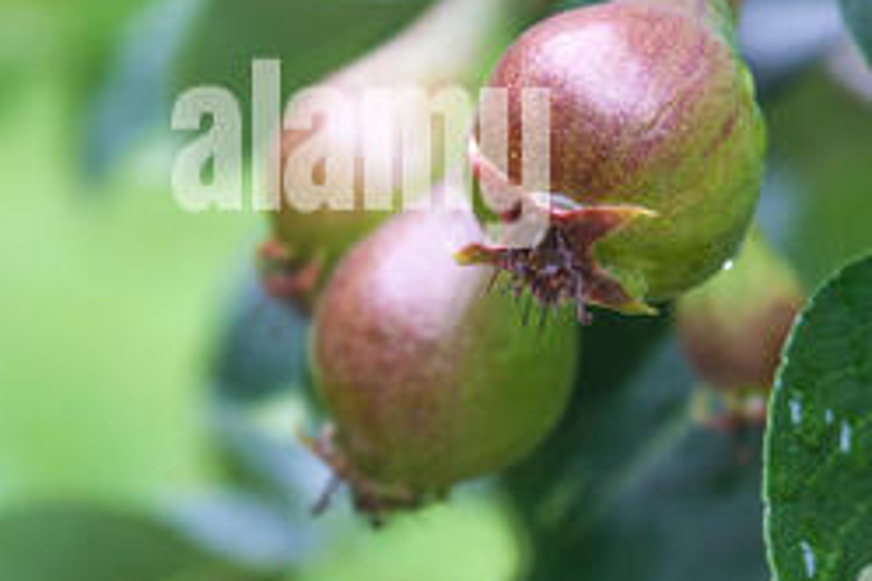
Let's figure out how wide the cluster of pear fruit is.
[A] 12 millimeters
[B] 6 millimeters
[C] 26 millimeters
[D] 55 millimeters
[D]
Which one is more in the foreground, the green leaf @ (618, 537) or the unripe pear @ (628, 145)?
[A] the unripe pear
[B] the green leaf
[A]
